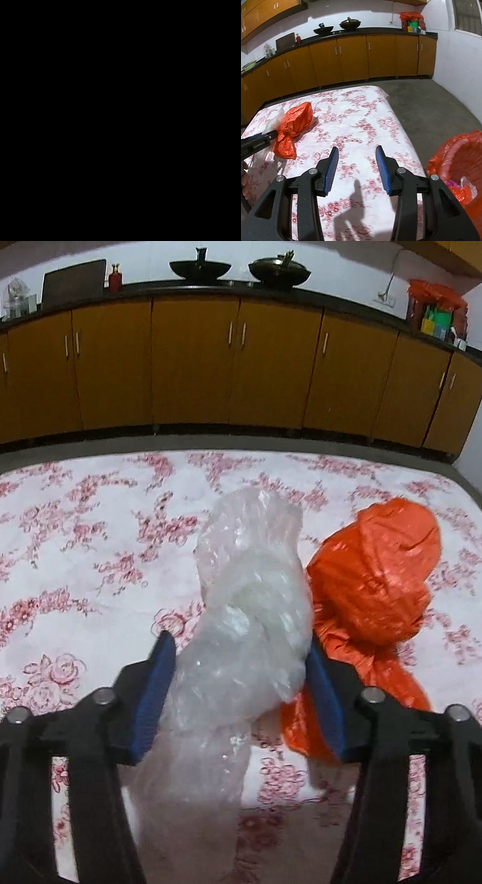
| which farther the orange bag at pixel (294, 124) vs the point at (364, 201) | The orange bag at pixel (294, 124). |
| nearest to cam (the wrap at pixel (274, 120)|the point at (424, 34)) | The wrap at pixel (274, 120). |
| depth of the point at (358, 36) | 1156 mm. |
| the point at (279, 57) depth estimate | 1111 mm. |
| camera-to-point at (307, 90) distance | 1597 mm. |
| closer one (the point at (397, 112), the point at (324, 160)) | The point at (324, 160). |
